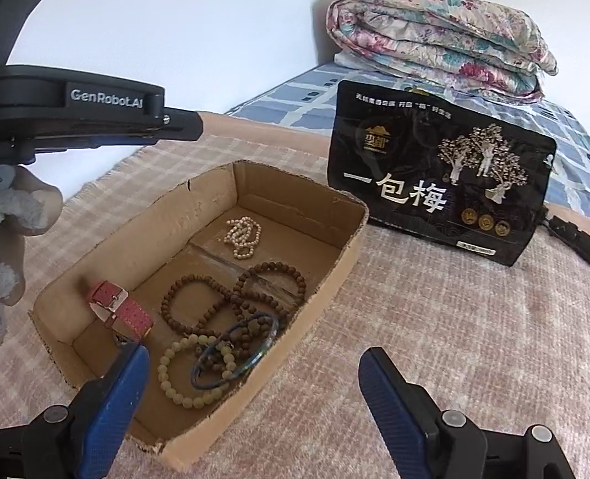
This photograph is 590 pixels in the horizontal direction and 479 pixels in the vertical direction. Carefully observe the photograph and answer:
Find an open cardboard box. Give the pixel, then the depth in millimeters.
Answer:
[320,292], 235 millimeters

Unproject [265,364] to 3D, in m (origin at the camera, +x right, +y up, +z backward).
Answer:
(-0.017, -0.076, -0.194)

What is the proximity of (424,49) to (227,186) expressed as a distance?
0.879 meters

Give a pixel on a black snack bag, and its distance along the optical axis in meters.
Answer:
[440, 187], 0.325 meters

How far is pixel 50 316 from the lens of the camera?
0.714 feet

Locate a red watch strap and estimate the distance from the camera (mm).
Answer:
[121,307], 213 mm

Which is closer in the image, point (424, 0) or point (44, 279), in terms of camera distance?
point (44, 279)

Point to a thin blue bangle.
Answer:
[237,352]

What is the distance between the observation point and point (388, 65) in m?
0.945

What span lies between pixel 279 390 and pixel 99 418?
0.600ft

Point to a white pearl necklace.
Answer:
(241, 234)

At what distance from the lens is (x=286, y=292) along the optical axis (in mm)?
291

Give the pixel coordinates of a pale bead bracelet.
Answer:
(186, 370)

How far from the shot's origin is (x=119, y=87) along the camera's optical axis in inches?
4.12

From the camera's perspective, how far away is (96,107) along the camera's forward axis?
98 mm

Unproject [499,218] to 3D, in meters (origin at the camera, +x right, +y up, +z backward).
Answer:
(0.212, 0.024, -0.303)

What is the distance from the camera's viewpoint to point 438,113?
292 millimetres

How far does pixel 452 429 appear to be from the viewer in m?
0.068

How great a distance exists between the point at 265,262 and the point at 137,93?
0.217 meters

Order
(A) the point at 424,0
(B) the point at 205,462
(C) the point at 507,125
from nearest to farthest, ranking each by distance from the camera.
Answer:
(B) the point at 205,462 → (C) the point at 507,125 → (A) the point at 424,0

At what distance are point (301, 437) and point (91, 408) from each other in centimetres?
17.5

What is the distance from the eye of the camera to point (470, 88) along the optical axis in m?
0.882

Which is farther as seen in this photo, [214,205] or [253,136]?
[253,136]
